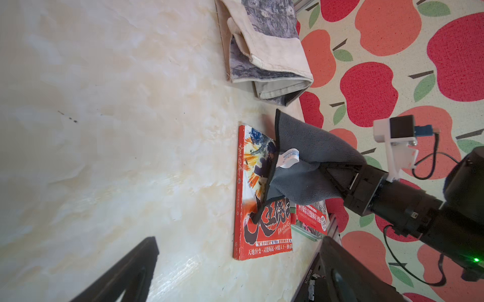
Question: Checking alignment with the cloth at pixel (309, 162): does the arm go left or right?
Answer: right

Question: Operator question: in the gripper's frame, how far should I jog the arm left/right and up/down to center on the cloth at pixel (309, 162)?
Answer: 0.137 meters right / 0.084 meters down

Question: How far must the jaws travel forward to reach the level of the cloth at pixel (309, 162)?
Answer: 0.219 meters

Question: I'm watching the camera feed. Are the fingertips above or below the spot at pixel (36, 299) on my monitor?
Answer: above

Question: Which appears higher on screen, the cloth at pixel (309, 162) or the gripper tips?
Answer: the cloth at pixel (309, 162)

